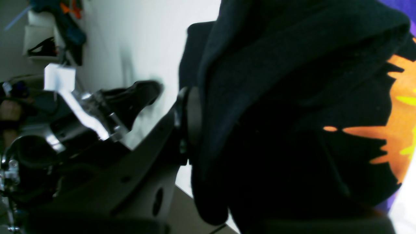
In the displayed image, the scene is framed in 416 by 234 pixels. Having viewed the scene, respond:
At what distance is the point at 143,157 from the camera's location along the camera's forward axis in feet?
0.227

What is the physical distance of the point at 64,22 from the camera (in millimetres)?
639

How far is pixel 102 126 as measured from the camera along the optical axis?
35.1cm
